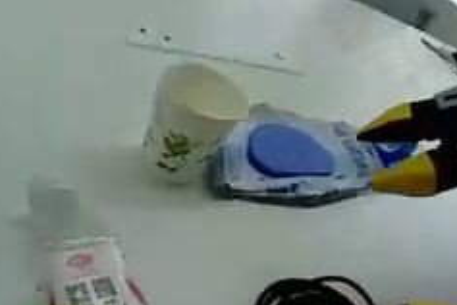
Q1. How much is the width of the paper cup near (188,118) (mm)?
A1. 59

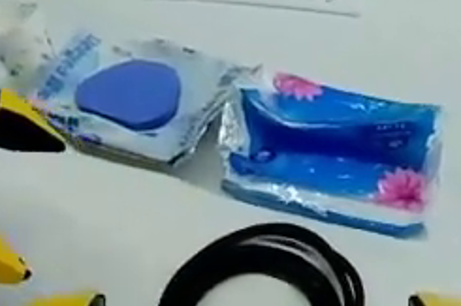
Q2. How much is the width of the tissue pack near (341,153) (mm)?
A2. 137

